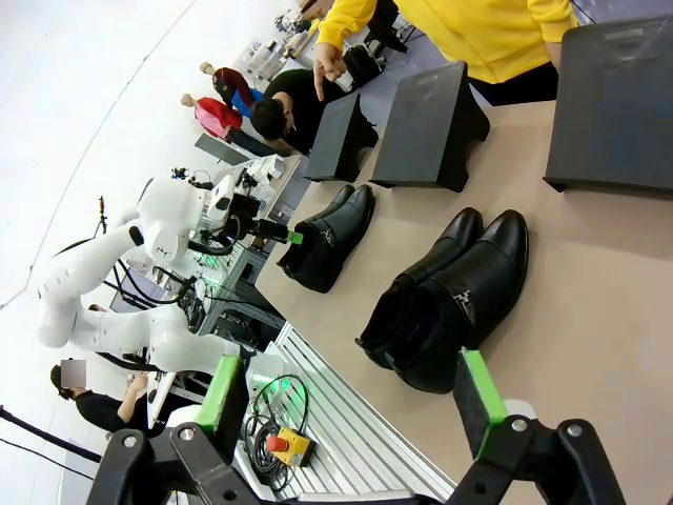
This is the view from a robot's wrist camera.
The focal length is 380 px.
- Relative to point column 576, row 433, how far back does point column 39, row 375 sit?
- Roughly 288.5 centimetres
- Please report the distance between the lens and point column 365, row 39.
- Roughly 346.4 centimetres
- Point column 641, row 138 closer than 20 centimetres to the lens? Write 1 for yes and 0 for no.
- 0
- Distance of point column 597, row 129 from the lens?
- Roughly 36.1 centimetres
